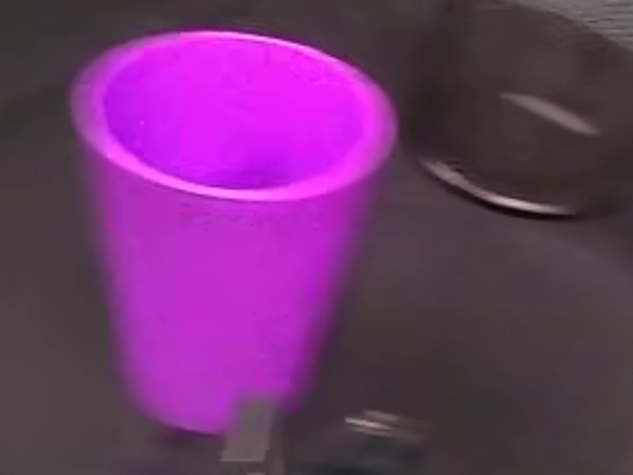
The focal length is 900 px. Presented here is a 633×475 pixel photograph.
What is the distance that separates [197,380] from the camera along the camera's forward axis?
215 mm

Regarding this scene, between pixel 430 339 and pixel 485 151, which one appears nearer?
pixel 430 339

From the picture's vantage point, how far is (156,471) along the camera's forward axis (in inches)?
8.82

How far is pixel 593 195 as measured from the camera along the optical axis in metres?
0.314

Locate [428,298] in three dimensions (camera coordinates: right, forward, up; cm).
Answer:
(3.4, 27.6, -1.8)

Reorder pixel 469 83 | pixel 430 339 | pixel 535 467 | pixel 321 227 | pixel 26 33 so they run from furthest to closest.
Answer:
pixel 26 33
pixel 469 83
pixel 430 339
pixel 535 467
pixel 321 227

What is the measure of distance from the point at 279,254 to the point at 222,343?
0.031 metres

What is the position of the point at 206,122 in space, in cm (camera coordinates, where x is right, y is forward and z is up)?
(-2.7, 22.4, 2.9)

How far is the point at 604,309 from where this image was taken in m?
0.281

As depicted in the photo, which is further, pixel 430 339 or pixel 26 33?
pixel 26 33

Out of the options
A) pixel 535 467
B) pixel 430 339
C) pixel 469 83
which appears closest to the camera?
pixel 535 467

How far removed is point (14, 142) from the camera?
31.0 centimetres

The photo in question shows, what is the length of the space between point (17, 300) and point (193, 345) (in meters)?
0.077

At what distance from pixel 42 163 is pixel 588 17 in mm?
182

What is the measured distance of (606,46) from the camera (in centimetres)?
26.8

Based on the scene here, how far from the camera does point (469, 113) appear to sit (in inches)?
11.88

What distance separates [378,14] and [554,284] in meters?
0.179

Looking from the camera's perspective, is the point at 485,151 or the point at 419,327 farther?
the point at 485,151

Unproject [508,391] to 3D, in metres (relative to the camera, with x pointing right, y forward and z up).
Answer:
(0.053, 0.252, -0.042)

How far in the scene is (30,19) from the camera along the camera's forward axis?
37.2cm

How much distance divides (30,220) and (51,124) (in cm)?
5.2

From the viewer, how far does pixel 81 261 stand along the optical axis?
0.272 metres
